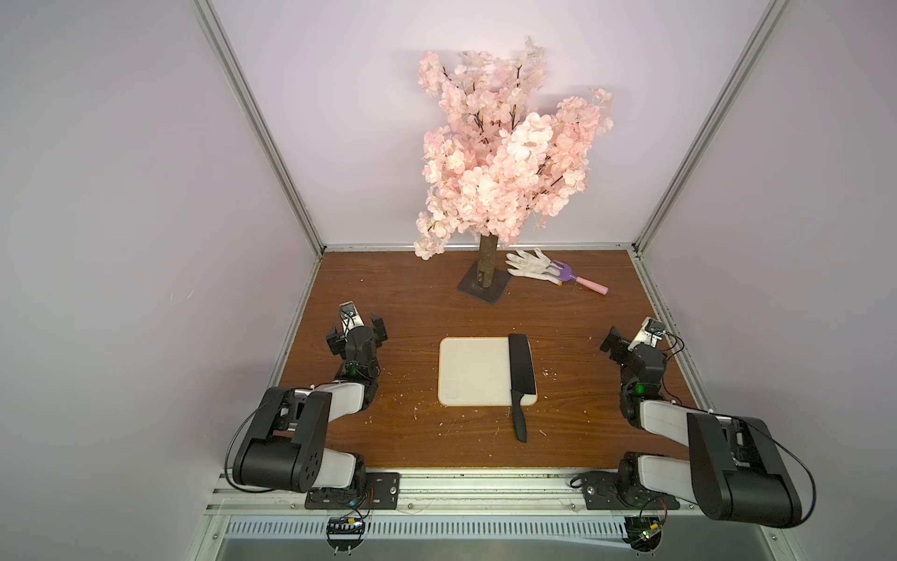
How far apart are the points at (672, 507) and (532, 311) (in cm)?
56.3
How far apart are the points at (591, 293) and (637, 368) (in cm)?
44.0
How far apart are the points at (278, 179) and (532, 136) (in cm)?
82.0
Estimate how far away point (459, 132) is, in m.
0.79
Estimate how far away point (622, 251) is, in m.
1.23
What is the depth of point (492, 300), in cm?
109.3
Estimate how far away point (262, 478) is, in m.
0.43
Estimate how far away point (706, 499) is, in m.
0.44
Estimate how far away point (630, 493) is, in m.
0.68
